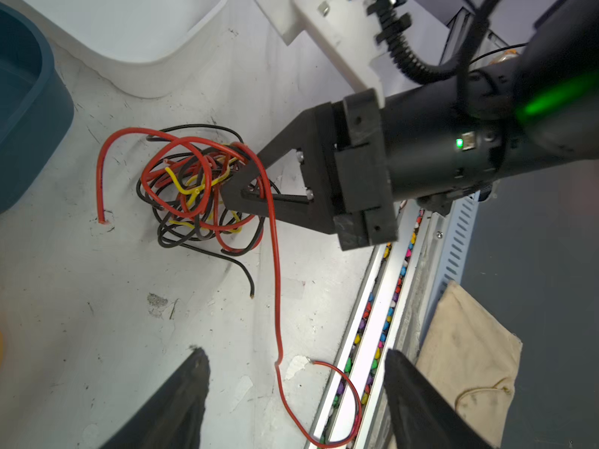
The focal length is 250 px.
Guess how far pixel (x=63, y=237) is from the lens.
Approx. 8.9 inches.
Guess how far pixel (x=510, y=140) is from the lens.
Approx. 4.6 inches.
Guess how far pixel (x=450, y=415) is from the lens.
Approx. 2.5 inches.
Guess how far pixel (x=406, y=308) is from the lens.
Approx. 12.3 inches.
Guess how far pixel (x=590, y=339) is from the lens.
Approx. 15.5 inches.
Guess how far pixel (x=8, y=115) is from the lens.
Approx. 9.0 inches.
